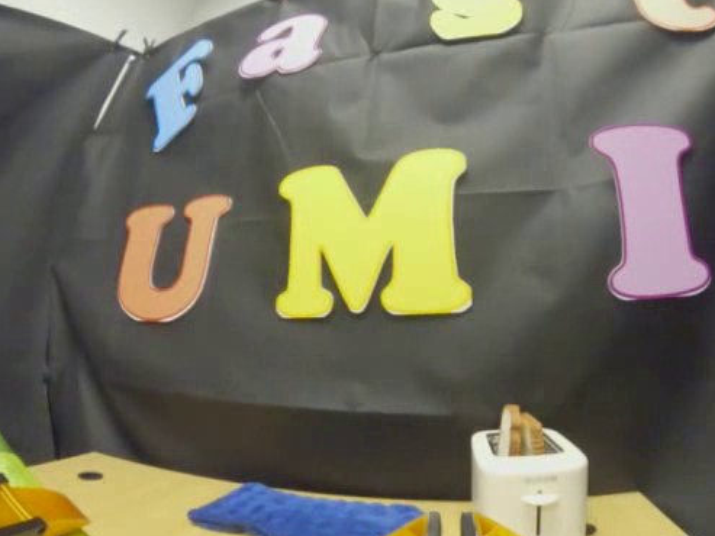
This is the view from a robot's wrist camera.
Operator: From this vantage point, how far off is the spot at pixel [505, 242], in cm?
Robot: 65 cm.
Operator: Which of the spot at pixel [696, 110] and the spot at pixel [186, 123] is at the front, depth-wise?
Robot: The spot at pixel [696, 110].
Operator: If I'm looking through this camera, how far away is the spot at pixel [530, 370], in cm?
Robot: 60 cm.
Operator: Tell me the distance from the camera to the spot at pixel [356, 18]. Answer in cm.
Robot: 96 cm.
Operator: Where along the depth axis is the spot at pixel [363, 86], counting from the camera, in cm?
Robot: 87 cm.
